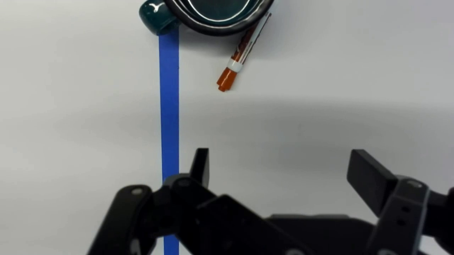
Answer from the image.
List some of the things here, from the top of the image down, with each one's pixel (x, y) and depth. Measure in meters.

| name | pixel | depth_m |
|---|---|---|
| blue tape strip | [169, 46] | 0.310 |
| orange marker | [235, 64] | 0.308 |

